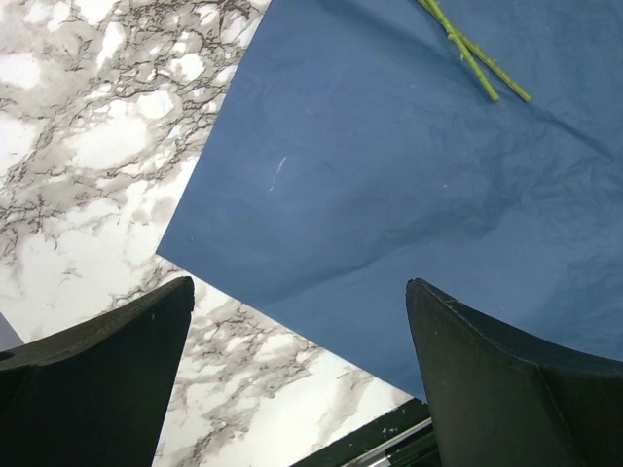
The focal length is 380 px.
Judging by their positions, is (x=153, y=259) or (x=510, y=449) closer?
(x=510, y=449)

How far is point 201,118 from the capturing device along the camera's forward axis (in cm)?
32.9

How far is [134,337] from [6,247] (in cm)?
35.6

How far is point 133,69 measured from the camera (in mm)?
326

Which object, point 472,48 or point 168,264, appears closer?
point 472,48

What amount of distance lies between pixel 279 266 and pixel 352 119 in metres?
0.142

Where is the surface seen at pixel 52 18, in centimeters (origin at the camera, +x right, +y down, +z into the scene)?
(-22.5, -18.8, 32.4)

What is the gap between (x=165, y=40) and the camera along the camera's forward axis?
321 mm

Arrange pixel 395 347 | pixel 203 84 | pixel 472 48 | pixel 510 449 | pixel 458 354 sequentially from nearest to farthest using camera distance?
1. pixel 510 449
2. pixel 458 354
3. pixel 472 48
4. pixel 203 84
5. pixel 395 347

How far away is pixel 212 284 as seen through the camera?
35.1 cm

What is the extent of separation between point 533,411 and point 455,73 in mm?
305

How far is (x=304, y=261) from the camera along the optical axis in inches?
13.46

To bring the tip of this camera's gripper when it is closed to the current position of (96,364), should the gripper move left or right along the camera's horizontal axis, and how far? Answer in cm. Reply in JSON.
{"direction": "left", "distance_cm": 4.2}

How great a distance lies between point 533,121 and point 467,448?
301mm

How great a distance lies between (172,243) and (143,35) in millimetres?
181

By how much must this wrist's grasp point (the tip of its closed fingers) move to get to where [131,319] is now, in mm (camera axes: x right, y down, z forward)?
(-42, 3, -48)

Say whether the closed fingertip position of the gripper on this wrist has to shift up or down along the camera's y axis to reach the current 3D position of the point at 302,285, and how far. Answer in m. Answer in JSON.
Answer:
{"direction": "down", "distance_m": 0.024}

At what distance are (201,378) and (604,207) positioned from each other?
393mm

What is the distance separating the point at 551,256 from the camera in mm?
327

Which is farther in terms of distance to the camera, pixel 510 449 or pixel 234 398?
pixel 234 398

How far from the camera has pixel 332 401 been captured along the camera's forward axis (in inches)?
14.28

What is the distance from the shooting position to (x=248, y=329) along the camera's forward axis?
14.03 inches

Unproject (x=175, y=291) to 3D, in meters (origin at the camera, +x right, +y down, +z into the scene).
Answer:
(-0.048, 0.018, 0.132)

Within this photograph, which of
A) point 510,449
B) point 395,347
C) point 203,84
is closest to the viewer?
point 510,449

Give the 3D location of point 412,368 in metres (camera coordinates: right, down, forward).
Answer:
(0.091, 0.120, 0.351)

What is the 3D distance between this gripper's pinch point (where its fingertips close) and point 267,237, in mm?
195

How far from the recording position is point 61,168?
34.4 cm
